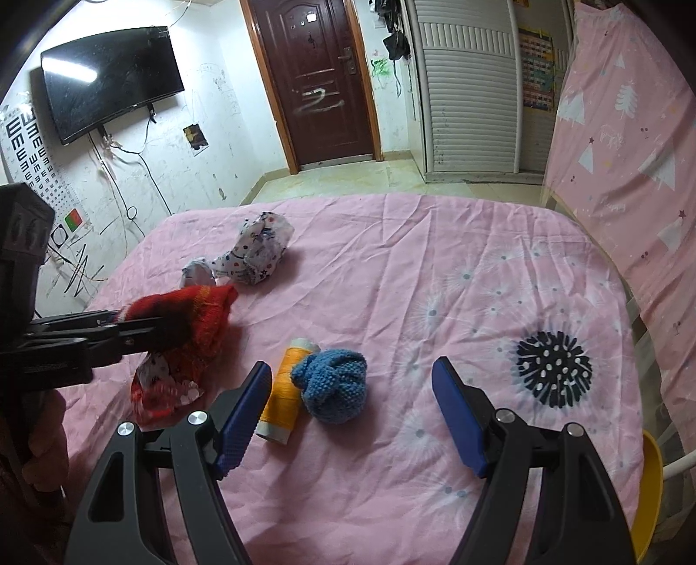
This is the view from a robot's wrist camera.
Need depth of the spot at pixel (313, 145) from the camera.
Depth: 86.6 inches.
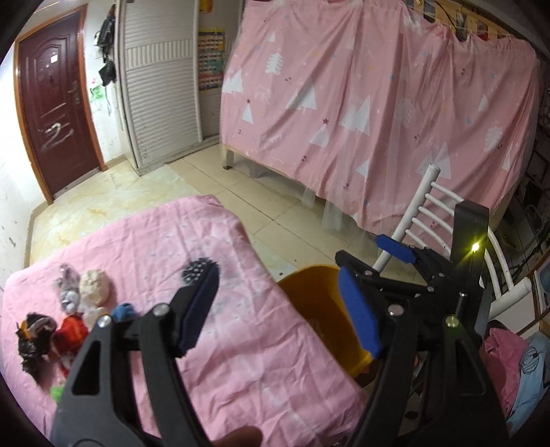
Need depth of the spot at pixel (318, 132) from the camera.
Depth: 45.5 inches.
